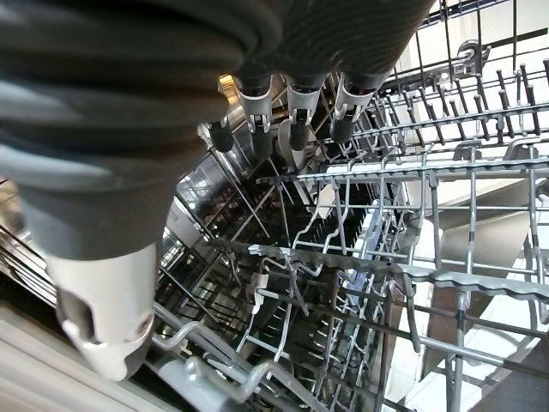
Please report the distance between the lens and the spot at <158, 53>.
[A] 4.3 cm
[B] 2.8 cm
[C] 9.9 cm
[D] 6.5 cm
A
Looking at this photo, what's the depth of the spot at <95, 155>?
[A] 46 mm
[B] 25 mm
A
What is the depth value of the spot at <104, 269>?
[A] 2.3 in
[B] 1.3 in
A
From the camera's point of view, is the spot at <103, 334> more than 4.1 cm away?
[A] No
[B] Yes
B
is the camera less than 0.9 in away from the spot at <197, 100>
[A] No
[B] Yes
A
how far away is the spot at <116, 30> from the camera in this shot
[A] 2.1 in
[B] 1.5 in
B
